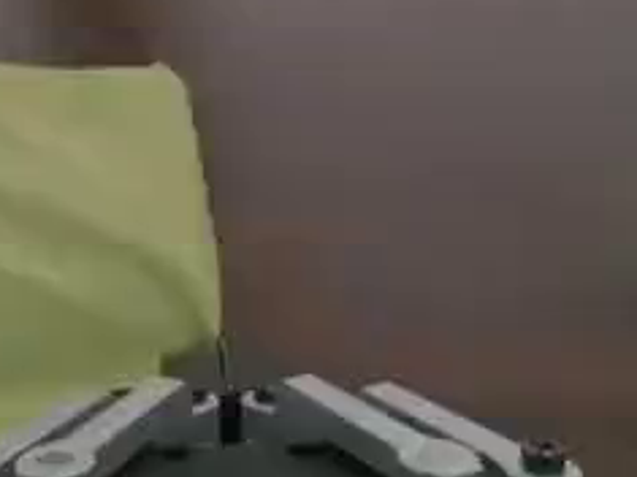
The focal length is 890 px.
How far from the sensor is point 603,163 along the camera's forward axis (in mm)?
303

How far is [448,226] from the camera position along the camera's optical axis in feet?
0.917

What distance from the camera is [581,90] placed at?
337 millimetres

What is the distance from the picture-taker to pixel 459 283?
261mm

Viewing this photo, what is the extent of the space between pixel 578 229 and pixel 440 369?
7.3 centimetres

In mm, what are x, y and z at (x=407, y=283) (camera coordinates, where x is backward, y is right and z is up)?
(-261, 24, -12)

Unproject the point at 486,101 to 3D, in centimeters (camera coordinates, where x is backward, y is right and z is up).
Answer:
(-33.0, 5.9, 5.0)

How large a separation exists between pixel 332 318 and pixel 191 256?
4.4 centimetres

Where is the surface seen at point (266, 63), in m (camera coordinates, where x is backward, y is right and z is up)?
(-0.352, -0.021, 0.070)

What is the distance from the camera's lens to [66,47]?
1.194ft

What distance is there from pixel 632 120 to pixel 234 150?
0.138 m

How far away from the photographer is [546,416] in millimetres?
227

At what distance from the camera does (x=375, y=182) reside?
0.294 meters

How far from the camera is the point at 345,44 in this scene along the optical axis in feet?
1.189

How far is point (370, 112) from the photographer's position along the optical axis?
326 mm

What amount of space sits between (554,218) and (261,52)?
0.140m
